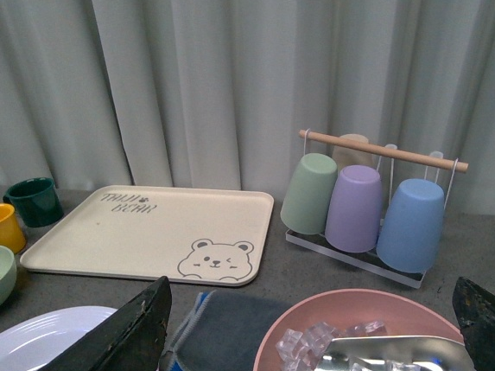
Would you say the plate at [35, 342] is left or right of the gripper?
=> left
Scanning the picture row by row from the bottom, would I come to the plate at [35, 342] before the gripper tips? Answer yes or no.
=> Yes
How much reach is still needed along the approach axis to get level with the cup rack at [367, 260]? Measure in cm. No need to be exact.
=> 34
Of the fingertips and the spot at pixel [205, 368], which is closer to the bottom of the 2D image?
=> The spot at pixel [205, 368]
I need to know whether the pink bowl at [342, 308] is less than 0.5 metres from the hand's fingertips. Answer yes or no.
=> Yes
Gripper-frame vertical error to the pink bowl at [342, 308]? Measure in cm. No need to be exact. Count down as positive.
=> 20
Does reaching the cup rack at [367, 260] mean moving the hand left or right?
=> right
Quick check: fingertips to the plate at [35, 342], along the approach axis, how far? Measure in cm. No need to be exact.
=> 19
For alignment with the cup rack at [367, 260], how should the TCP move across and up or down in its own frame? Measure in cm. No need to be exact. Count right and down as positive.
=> [13, 26]
